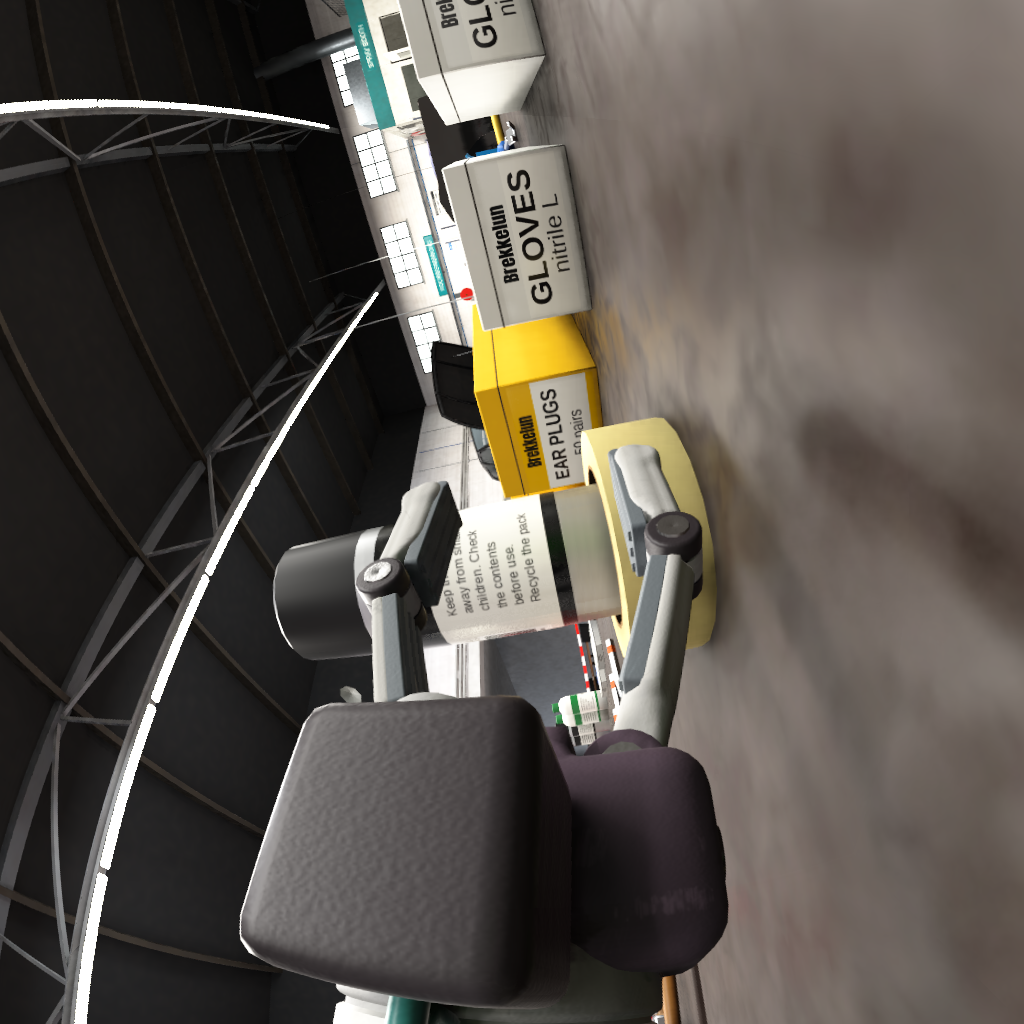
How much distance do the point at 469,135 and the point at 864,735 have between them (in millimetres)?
4789

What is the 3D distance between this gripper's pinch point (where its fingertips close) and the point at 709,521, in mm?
85

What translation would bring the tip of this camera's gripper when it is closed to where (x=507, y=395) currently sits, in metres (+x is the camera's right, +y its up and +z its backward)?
(-0.008, 0.094, -0.266)

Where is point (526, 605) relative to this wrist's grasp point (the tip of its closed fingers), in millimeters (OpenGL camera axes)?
(1, -39, -85)

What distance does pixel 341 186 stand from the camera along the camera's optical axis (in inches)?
471.07

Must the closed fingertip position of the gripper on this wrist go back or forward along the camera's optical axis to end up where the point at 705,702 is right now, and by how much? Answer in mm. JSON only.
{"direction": "forward", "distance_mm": 95}

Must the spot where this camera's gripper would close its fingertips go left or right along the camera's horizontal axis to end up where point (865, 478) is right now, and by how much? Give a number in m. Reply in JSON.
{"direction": "right", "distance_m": 0.058}

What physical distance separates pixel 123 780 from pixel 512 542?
14.295 feet

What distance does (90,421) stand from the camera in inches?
177.43

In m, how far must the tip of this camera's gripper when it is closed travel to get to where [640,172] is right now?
0.131

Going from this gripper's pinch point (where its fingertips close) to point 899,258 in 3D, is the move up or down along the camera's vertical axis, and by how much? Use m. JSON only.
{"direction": "up", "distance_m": 0.037}

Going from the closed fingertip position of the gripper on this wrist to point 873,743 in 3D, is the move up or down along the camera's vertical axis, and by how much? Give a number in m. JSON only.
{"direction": "down", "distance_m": 0.046}

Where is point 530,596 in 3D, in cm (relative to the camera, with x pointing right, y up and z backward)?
(0.8, -3.6, -21.3)

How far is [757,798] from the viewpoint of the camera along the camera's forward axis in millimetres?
153

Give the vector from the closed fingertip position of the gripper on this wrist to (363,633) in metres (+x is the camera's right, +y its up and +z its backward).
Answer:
(-0.074, -0.055, -0.093)

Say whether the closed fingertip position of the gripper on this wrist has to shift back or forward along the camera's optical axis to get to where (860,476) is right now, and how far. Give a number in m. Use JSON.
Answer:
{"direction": "back", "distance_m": 0.053}

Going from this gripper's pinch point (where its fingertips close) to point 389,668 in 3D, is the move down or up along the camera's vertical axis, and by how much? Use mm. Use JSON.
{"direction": "down", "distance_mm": 27}

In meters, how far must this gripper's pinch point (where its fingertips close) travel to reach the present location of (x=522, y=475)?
0.328

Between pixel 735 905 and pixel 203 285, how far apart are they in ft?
30.795

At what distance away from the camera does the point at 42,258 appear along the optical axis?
3.538m
